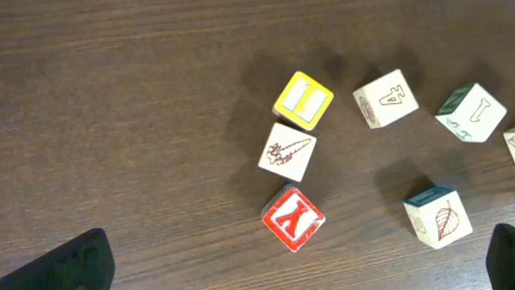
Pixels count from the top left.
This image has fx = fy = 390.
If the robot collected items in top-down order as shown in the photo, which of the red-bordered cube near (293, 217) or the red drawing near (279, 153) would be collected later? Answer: the red-bordered cube
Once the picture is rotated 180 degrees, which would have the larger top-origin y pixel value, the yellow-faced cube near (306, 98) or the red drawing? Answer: the yellow-faced cube
